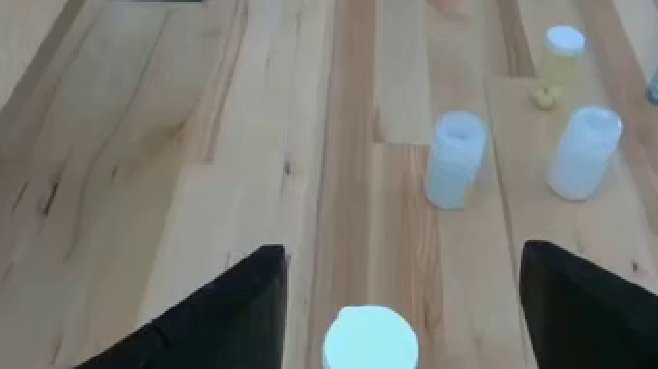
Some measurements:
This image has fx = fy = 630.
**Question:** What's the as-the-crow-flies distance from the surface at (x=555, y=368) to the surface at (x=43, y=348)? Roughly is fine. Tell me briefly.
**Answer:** I'd say 328 millimetres.

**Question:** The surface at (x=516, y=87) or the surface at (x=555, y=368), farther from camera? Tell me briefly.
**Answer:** It's the surface at (x=516, y=87).

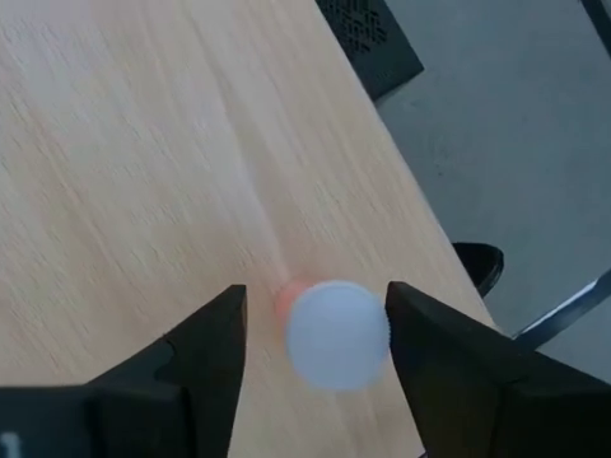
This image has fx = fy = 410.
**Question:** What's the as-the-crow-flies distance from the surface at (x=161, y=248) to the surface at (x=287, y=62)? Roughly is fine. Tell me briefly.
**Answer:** I'd say 89 millimetres.

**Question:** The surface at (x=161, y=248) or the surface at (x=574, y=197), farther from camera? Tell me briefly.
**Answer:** It's the surface at (x=574, y=197).

